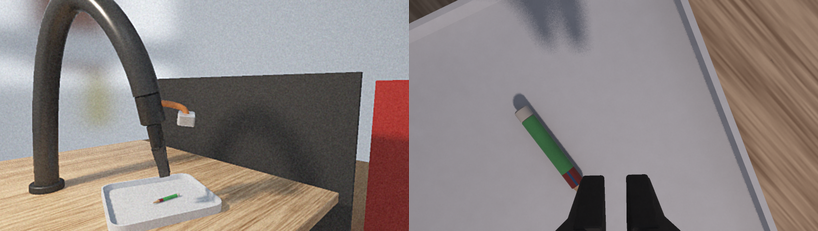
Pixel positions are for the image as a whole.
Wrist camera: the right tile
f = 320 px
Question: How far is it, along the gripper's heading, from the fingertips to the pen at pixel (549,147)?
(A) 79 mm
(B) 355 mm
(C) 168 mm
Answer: (A)

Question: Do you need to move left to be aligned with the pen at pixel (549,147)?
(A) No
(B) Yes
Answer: (B)

